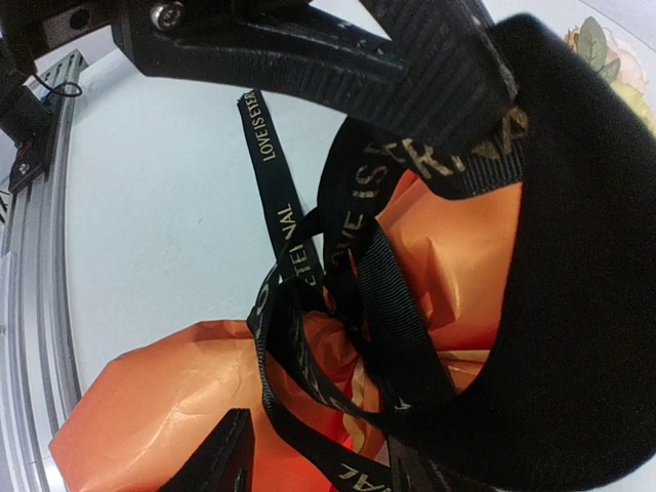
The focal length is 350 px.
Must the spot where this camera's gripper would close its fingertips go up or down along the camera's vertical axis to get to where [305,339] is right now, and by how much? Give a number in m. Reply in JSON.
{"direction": "up", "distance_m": 0.020}

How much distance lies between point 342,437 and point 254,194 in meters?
0.180

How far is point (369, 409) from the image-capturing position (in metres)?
0.121

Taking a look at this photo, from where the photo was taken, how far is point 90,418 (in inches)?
4.57

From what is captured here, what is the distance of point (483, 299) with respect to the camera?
10.3cm

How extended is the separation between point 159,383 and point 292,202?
15.4 centimetres

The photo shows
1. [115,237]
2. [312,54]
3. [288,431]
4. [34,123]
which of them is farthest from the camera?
[34,123]

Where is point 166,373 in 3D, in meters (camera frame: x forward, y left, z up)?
(0.112, 0.055, -0.045)

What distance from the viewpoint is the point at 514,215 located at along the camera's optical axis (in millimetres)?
103

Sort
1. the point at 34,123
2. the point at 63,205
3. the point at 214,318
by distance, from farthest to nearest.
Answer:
1. the point at 34,123
2. the point at 63,205
3. the point at 214,318

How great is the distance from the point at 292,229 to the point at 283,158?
0.209ft

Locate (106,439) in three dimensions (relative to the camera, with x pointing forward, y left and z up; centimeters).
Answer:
(10.6, 8.4, -7.5)

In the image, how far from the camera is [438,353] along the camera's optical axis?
111 mm

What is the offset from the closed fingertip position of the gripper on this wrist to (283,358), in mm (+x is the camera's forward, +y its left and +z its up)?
(20, 15, 14)

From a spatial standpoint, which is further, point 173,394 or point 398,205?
point 398,205

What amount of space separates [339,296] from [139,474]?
10.4 centimetres

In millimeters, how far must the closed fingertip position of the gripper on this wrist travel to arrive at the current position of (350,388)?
31

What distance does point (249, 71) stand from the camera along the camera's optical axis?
0.061 metres

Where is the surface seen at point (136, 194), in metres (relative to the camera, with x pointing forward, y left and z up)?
(0.275, 0.158, 0.045)

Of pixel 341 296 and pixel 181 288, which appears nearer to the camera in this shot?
pixel 341 296

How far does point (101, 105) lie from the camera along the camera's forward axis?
0.369m

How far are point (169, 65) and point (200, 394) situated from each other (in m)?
0.098

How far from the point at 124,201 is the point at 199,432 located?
0.780ft

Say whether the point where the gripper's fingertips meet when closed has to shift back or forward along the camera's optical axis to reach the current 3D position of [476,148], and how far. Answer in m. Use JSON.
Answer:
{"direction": "back", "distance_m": 0.041}

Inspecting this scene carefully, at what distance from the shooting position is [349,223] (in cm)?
11.3

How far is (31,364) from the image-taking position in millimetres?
206

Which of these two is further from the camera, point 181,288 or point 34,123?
point 34,123
